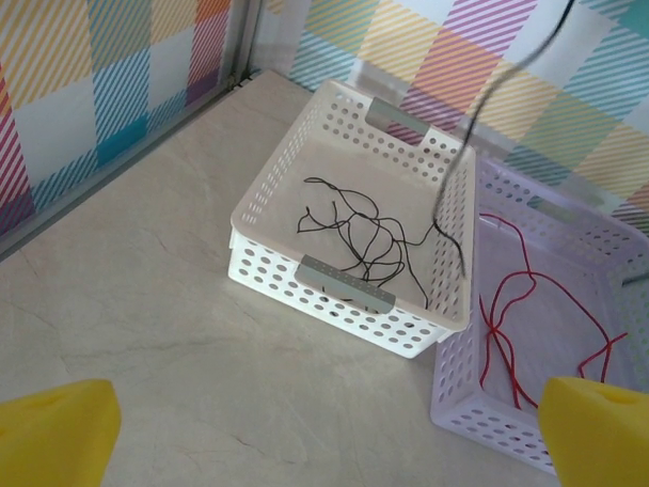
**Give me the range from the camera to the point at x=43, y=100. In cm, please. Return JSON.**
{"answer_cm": 35.5}

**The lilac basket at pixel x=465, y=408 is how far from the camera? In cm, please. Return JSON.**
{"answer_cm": 31.9}

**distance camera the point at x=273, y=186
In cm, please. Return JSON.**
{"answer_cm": 45.2}

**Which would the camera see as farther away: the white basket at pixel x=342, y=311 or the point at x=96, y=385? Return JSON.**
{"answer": "white basket at pixel x=342, y=311"}

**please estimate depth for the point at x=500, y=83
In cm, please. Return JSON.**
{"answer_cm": 55.7}

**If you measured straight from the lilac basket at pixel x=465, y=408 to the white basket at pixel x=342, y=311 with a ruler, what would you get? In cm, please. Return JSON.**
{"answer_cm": 12.3}

